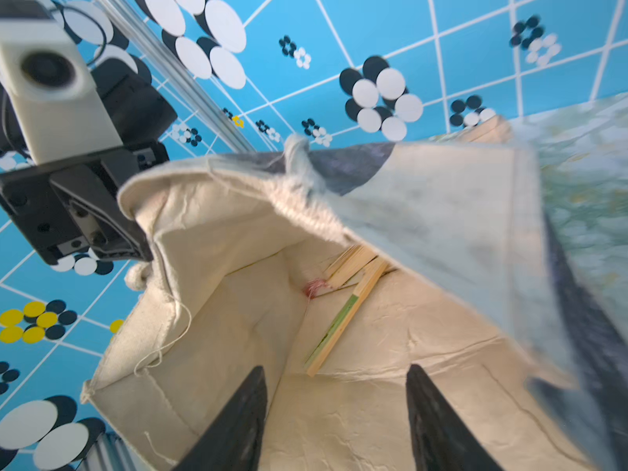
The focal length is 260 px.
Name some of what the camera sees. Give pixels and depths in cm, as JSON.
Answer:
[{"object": "green-edged fan", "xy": [338, 326], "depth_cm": 37.4}]

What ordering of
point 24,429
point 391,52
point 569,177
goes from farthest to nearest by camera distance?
point 24,429 → point 391,52 → point 569,177

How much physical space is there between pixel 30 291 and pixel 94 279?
9.1cm

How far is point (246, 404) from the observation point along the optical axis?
7.4 centimetres

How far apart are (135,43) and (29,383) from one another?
0.680 metres

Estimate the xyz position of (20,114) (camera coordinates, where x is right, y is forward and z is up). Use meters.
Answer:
(-0.167, 0.157, 0.064)

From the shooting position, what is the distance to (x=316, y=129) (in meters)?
0.639

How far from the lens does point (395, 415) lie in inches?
10.94

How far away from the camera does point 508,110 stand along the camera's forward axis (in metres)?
0.428

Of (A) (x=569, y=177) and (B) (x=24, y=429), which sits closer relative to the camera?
(A) (x=569, y=177)

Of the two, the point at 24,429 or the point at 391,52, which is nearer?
the point at 391,52

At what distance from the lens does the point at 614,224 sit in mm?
276

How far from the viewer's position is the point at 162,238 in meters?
0.157

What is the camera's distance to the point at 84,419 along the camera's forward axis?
57.6cm

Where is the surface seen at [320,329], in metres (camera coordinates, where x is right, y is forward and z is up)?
(0.012, 0.398, -0.131)

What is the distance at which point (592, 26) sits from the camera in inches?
12.37

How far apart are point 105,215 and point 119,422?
12.5 cm

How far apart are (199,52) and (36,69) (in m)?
0.551
